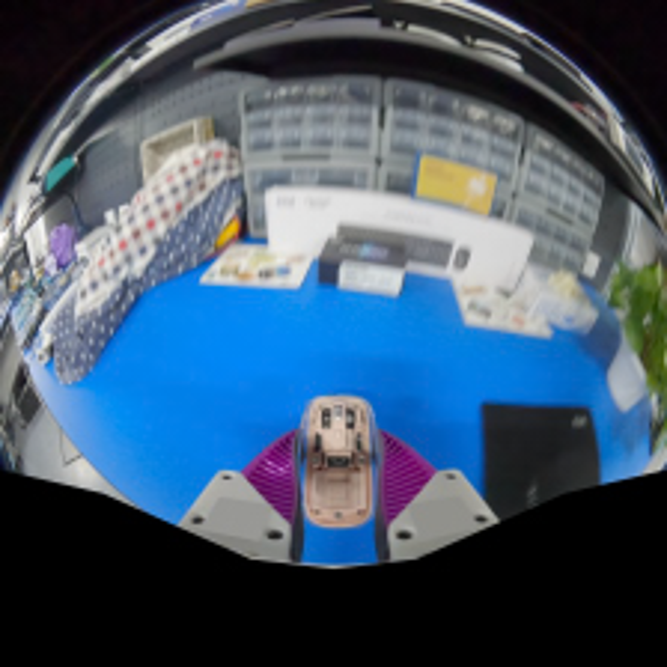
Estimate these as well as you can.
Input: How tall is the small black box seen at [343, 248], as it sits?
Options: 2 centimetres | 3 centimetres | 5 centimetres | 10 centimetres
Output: 5 centimetres
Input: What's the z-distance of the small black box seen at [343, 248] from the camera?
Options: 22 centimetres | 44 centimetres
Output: 44 centimetres
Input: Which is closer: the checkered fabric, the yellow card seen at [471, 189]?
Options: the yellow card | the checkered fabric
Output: the yellow card
